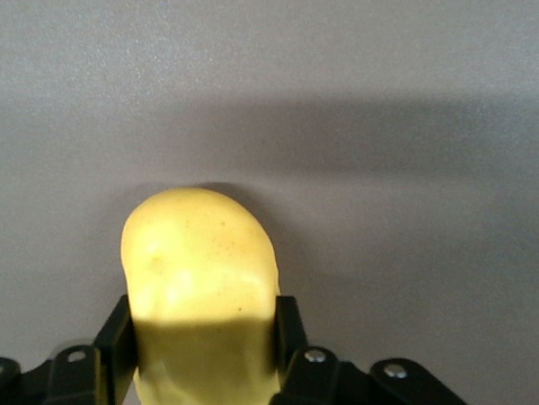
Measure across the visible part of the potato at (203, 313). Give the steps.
Real size ~ 4.6 cm
Edges: (133, 321), (276, 306)
Size in the image = sqrt((276 - 133)**2 + (321 - 306)**2) = 144 px
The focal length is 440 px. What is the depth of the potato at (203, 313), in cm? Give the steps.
Depth = focal length * real size / size in the image = 440 * 4.6 / 144 = 14.1 cm
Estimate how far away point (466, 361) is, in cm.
16.9
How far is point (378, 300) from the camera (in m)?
0.17
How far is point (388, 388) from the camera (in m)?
0.10
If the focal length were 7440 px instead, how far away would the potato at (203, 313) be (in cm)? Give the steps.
Depth = focal length * real size / size in the image = 7440 * 4.6 / 144 = 237.7 cm
